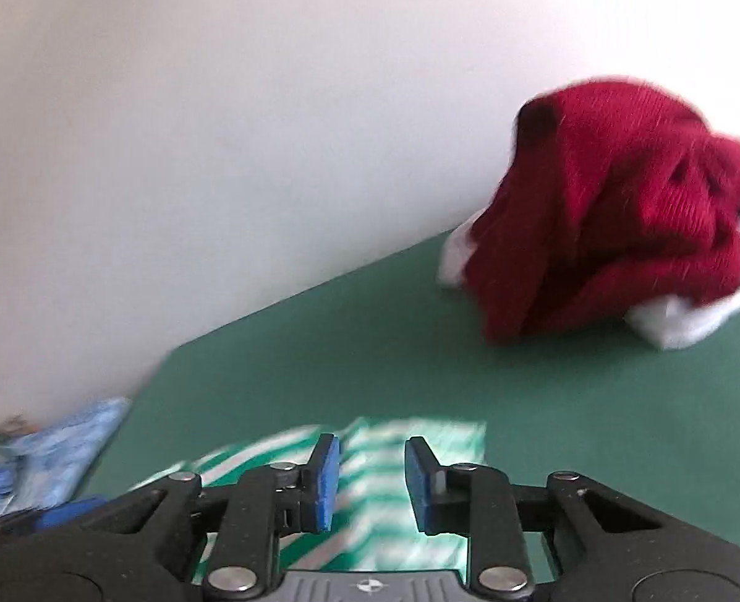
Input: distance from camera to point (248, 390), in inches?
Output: It's about 18.8 in away.
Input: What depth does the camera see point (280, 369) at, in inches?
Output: Estimated at 18.9 in.
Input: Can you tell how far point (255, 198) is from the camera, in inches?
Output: Depth: 21.9 in.
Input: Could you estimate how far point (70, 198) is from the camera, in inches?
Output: 22.0 in or so.
